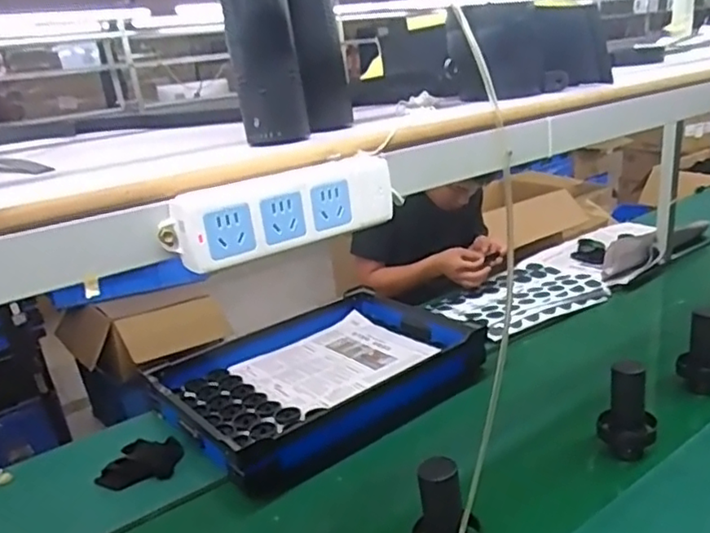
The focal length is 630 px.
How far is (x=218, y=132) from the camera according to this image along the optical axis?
3.534 feet

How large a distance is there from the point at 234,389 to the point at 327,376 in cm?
20.5

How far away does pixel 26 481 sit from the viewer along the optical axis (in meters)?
1.259

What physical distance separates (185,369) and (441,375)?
606 millimetres

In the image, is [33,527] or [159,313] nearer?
[33,527]

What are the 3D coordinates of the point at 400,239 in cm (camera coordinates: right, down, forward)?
(13.7, -7.4, 184.3)

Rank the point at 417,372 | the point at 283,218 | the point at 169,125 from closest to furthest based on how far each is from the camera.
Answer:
the point at 283,218 < the point at 169,125 < the point at 417,372

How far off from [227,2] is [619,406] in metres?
0.861

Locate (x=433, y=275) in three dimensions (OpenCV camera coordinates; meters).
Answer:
(0.235, 0.030, 1.850)

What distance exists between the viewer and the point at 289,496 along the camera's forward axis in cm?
107.9

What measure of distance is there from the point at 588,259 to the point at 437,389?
0.911 metres

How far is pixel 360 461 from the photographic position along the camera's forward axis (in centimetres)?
111.8

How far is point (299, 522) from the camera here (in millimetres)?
1038

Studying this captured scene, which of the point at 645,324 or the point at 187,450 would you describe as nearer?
the point at 187,450

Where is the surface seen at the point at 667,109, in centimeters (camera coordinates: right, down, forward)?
(38.7, -19.2, 76.9)

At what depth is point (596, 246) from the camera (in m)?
2.017

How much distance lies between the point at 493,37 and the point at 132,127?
54.5 centimetres

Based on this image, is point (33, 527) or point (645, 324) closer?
point (33, 527)

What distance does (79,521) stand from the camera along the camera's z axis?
129.9 cm

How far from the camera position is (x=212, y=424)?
1259 millimetres

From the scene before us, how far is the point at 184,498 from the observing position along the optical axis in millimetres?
1096

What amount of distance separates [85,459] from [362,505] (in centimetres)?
71.2

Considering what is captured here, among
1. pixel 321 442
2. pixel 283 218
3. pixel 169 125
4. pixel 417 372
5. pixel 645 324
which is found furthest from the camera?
pixel 645 324
